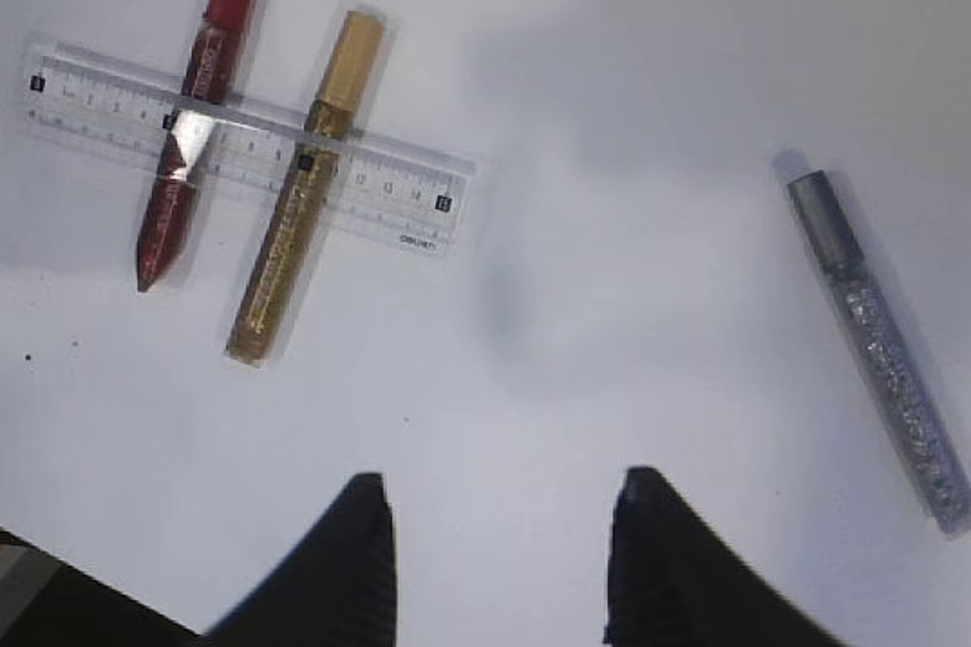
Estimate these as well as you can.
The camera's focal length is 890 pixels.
- How far are the tips of the gripper jaws from the ruler at (250, 150)?
A) 22.9 centimetres B) 14.9 centimetres
- A) 22.9 centimetres
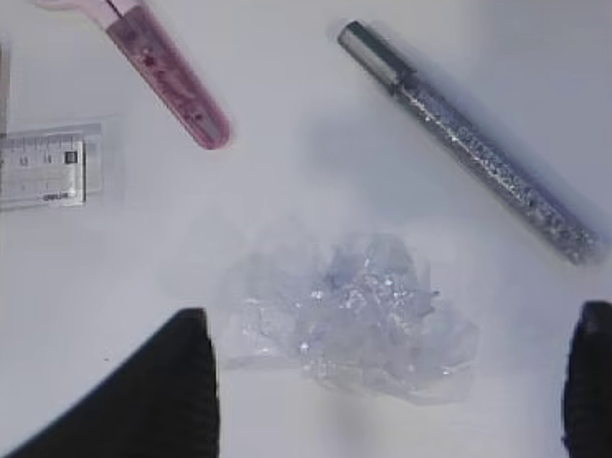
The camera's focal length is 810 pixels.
- How far are the tips of the gripper jaws from the plastic sheet at (350, 317)?
A) 9.0 centimetres B) 4.1 centimetres C) 19.7 centimetres D) 42.8 centimetres
- C) 19.7 centimetres
